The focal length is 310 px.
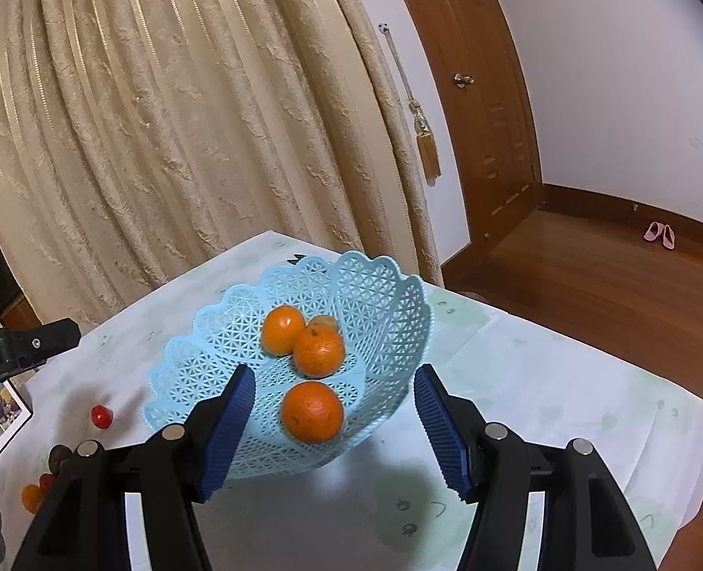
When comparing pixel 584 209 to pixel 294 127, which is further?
pixel 584 209

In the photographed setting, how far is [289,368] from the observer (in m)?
0.247

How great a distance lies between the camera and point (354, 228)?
0.941 m

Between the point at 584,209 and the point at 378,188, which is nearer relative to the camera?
the point at 378,188

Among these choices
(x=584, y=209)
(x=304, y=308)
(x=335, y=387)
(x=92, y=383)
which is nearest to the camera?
(x=335, y=387)

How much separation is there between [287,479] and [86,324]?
0.781 m

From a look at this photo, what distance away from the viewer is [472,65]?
123.2cm

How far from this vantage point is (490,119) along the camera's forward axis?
1.403 metres

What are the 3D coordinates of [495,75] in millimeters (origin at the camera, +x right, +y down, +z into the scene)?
(839, -1190, 1349)

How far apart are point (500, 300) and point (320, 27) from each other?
4.271 feet

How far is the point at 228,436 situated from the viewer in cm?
8.3

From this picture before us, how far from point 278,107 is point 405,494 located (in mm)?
861

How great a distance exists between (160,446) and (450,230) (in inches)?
57.25

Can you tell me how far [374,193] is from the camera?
2.954 feet

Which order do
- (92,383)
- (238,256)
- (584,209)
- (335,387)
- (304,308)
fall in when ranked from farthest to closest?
(584,209)
(238,256)
(92,383)
(304,308)
(335,387)

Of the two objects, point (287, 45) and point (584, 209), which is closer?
point (287, 45)

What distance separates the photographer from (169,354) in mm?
226

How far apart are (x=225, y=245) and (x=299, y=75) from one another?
50.5cm

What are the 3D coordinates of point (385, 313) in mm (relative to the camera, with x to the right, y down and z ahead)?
(26, 21, 237)

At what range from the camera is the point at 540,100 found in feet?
5.088

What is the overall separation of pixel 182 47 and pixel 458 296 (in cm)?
87.7

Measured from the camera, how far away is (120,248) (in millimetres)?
641

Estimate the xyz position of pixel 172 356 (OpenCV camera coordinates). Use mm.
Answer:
(-149, 59, 227)
